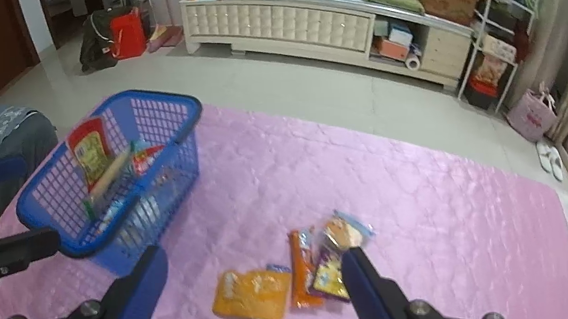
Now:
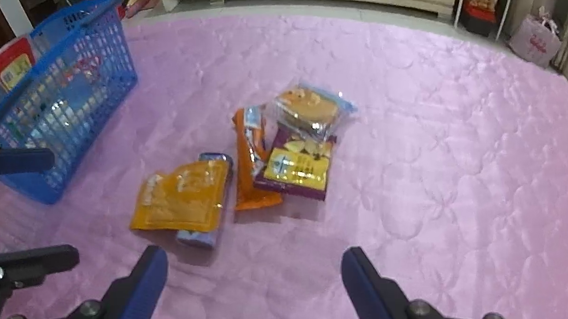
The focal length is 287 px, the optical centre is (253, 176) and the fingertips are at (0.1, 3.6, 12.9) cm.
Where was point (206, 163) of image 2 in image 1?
[274, 273]
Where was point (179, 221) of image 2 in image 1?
[256, 313]
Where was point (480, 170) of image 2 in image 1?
[451, 280]
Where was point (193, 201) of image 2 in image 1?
[266, 300]
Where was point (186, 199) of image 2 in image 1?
[261, 298]
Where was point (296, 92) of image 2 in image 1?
[337, 223]
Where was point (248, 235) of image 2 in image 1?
out of view
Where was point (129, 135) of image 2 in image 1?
[201, 231]
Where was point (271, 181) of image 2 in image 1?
[318, 291]
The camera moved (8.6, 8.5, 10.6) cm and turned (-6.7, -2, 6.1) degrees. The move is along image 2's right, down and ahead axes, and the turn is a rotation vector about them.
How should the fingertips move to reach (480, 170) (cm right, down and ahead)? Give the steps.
Match in image 1: (451, 280)
Lens distortion: too large to triangulate
Depth by eye ≈ 21.3 cm
Right of the camera ≈ 21.8 cm
Down from the camera ≈ -0.6 cm
Offset = (right, down, depth) − fingertips = (21.8, -0.6, 21.3) − (0.1, 3.6, 12.9) = (21.7, -4.2, 8.4) cm
Between the fingers? no
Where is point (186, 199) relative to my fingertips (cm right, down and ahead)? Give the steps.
Match in image 1: (261, 298)
Lens distortion: small
Corrected for the turn = (261, 298) rotated by (6.7, 2, -6.1) degrees = (281, 258)
Parallax in x = 281 − 186 = 95 px
Pixels from centre = 281 − 253 = 28 px
Depth = (focal length × move right − pixels from centre × move ahead) / parallax = (287 × 8.6 − 28 × 10.6) / 95 = (2468.2 − 296.8) / 95 = 2171.4 / 95 = 22.9 cm
Right of the camera = (x − centre x) × depth / focal length = (186 − 253) × 22.9 / 287 = -5.3 cm
Down from the camera = (y − centre y) × depth / focal length = (199 − 176) × 22.9 / 287 = 1.8 cm
Offset = (right, down, depth) − fingertips = (-5.3, 1.8, 22.9) − (0.1, 3.6, 12.9) = (-5.4, -1.8, 10.0) cm
Between the fingers? no
